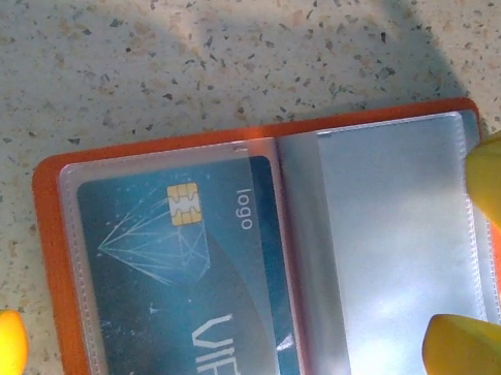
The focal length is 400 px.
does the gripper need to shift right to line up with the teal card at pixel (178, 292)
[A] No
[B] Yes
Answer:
A
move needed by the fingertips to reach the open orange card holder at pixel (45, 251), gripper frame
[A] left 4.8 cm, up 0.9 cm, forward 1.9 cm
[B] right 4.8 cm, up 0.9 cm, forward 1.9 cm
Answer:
A
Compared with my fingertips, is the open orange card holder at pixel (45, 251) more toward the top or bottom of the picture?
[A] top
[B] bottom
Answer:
A
